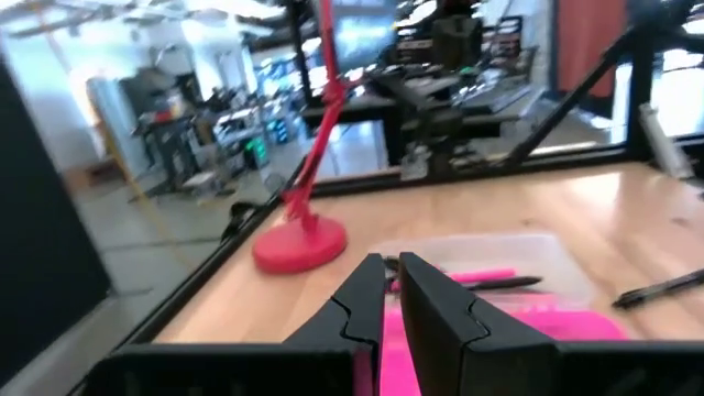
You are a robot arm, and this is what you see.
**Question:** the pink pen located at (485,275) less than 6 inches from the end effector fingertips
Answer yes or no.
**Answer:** No

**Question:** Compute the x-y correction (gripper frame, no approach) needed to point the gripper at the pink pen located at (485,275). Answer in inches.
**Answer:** It's 5.3 inches right and 6.2 inches down.

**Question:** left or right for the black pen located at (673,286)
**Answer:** The answer is right.

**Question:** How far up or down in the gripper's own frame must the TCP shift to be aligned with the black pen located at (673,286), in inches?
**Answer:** The gripper should go 5.4 inches down.

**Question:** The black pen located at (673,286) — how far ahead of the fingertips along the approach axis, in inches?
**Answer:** 7.8 inches along the approach axis.

